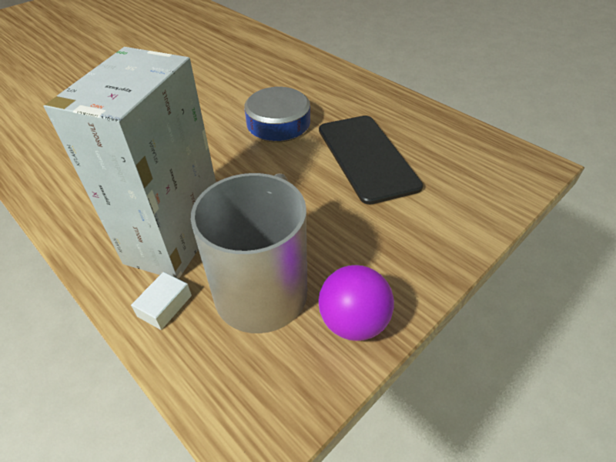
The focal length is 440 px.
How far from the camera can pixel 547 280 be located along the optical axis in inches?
45.70

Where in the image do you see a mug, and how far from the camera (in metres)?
(248, 224), 0.402 metres

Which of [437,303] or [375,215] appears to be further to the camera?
[375,215]

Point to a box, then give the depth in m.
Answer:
[139, 153], 0.322 m

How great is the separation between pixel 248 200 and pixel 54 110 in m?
0.155

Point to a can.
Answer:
(277, 114)

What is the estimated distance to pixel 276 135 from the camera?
558mm

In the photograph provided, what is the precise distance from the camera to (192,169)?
1.310ft

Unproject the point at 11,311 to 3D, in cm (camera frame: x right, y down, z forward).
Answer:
(-74.2, 20.1, 110.9)

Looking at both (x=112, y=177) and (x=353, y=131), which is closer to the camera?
(x=112, y=177)

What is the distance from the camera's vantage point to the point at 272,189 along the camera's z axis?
0.368 metres

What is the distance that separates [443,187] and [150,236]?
1.056 feet

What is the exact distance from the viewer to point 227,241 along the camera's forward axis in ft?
1.319

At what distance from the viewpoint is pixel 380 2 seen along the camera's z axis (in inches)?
96.60

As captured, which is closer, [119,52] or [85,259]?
[119,52]

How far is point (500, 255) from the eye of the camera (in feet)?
1.444

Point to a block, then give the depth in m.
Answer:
(162, 300), 0.382 m

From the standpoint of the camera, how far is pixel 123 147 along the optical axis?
1.017 ft

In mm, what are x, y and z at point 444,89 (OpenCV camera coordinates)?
(560, -579, 1819)

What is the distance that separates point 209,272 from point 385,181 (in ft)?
0.812

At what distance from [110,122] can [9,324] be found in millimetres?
1032
